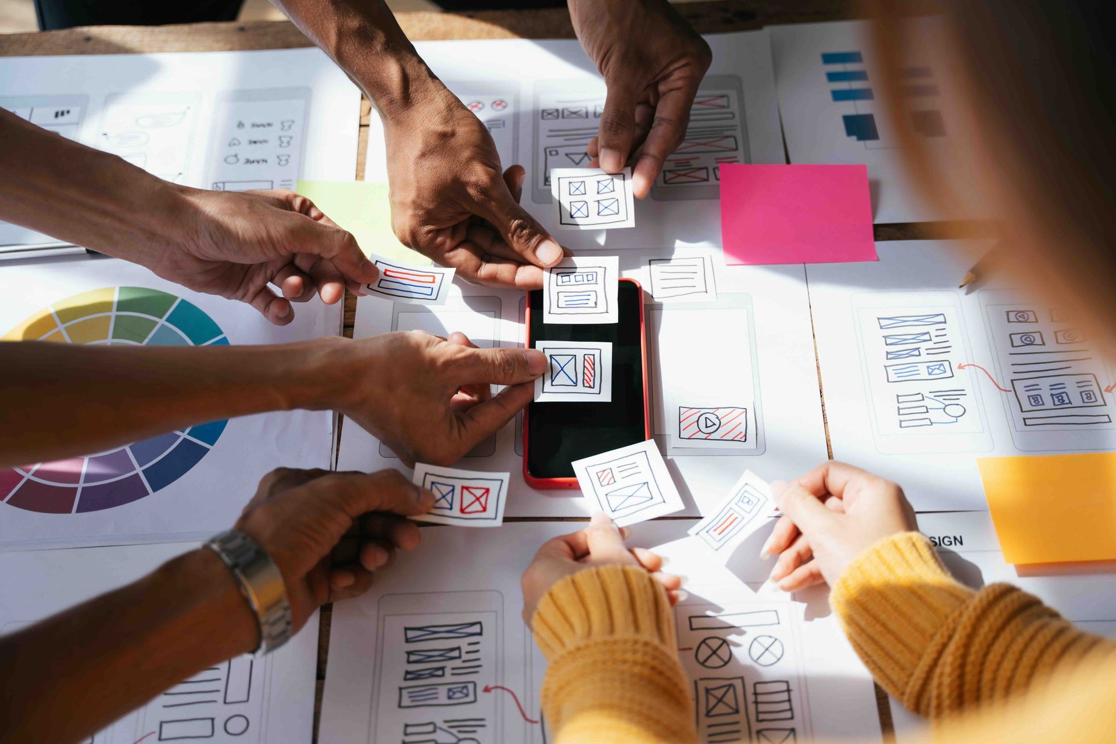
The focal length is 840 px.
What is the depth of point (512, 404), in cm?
51.0
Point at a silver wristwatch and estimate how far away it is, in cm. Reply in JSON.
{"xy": [257, 586], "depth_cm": 40.0}
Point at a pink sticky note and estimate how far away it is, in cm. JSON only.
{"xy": [796, 214], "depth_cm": 58.9}
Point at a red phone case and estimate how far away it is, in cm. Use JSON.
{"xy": [526, 411], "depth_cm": 51.8}
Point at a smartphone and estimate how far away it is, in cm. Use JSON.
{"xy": [588, 419], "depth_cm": 51.6}
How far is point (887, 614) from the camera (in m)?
0.42
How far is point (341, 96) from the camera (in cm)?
64.7
